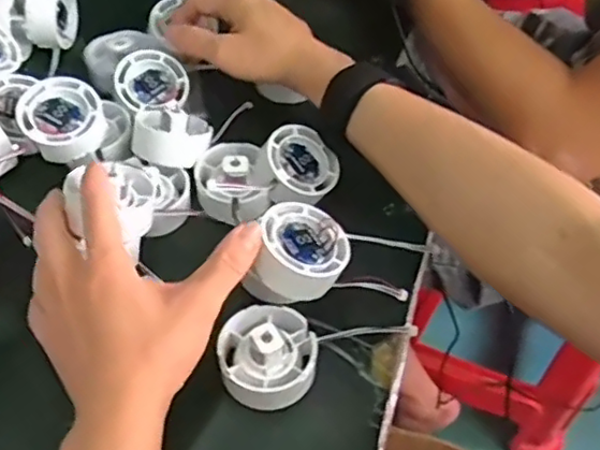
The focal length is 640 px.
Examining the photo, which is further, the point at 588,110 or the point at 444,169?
the point at 588,110

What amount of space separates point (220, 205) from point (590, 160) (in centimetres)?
27.6

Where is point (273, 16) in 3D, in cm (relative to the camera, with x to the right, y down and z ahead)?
(-1.9, -15.1, 45.6)

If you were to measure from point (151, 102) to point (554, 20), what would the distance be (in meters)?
0.620

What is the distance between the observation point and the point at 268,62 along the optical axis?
1.423 feet

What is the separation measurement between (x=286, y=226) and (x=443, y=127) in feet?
0.367

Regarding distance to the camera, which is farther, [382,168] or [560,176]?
[382,168]

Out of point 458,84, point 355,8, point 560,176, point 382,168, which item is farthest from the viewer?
point 355,8

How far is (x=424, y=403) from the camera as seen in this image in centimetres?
94.3

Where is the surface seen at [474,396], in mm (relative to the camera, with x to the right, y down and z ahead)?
(273, 268, 1003)

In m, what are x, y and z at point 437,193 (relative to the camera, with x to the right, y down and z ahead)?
(0.081, -0.018, 0.376)

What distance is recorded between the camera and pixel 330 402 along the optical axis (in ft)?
1.177

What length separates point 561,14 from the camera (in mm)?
863

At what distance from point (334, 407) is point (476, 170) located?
0.513 ft

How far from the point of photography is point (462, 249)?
1.193ft

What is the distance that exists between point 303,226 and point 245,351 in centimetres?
7.9

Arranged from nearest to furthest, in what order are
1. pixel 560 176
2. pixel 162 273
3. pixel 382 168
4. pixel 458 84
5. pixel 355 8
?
pixel 560 176
pixel 382 168
pixel 162 273
pixel 458 84
pixel 355 8

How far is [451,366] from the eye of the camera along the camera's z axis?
3.222ft

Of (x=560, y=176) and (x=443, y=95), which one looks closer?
(x=560, y=176)

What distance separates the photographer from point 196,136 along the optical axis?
446 millimetres

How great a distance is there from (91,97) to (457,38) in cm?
28.2

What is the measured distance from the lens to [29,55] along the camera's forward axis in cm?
53.0

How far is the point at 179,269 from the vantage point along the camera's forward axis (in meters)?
0.447
